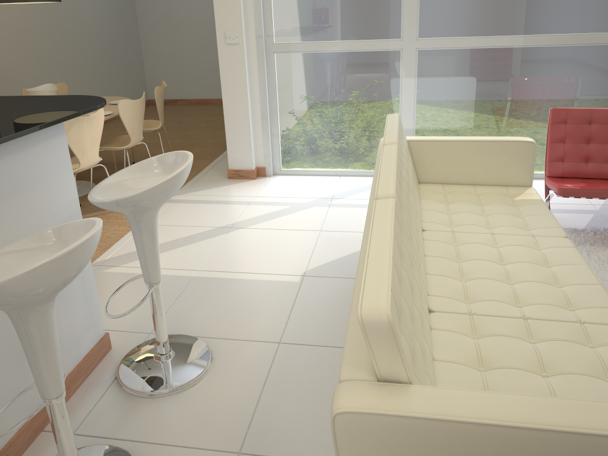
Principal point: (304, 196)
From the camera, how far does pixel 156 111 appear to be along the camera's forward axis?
8.93 metres

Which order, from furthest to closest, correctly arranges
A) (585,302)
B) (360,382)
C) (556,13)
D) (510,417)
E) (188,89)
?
(188,89), (556,13), (585,302), (360,382), (510,417)

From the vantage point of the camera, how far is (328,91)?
492 cm

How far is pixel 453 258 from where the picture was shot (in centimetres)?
249

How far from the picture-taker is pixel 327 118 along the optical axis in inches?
197

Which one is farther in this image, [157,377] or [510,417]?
[157,377]

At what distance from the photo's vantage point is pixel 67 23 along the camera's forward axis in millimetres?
7227

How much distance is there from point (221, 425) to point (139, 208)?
0.94 meters

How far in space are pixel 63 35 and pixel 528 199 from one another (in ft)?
21.2

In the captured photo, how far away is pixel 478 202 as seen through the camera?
318 centimetres

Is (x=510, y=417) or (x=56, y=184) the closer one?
(x=510, y=417)

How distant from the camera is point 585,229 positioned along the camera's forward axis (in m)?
3.75

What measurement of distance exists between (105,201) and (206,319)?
3.61 ft

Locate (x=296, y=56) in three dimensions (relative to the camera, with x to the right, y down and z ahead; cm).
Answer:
(-7, -130, 486)

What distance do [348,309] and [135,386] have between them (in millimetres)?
1169

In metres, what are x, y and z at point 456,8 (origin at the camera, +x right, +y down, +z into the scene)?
(1.30, -1.61, 4.48)

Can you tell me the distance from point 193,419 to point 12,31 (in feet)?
19.0

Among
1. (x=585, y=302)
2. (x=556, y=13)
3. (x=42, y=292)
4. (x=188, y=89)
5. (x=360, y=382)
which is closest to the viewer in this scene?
(x=360, y=382)

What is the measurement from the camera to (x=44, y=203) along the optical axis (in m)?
2.14

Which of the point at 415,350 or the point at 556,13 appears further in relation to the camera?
the point at 556,13

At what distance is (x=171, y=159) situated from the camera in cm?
235

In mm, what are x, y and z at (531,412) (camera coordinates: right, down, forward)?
(489, 464, 1129)

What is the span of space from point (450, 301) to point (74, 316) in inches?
64.7
